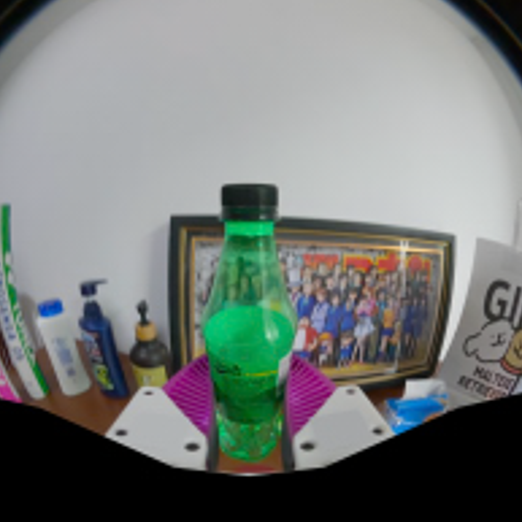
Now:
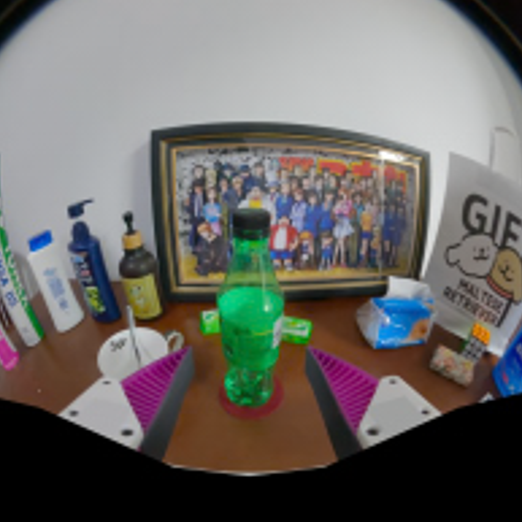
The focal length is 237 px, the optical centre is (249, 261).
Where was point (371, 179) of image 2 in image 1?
[396, 273]
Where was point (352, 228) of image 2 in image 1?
[374, 326]
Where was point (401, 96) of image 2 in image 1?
[428, 172]
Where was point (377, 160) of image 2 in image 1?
[402, 252]
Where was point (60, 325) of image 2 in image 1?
[66, 389]
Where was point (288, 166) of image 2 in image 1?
[312, 263]
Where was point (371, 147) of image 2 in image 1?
[397, 238]
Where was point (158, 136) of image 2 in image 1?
[177, 222]
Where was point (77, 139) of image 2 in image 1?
[95, 203]
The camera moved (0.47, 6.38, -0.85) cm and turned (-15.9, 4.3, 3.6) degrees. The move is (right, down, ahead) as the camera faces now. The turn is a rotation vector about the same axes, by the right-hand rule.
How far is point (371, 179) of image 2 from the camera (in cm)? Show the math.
Match in image 1: (396, 273)
Lens distortion: too large to triangulate
Depth by eye ≈ 43.3 cm
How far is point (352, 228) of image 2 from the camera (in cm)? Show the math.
Match in image 1: (374, 326)
Lens distortion: too large to triangulate
Depth by eye ≈ 45.9 cm
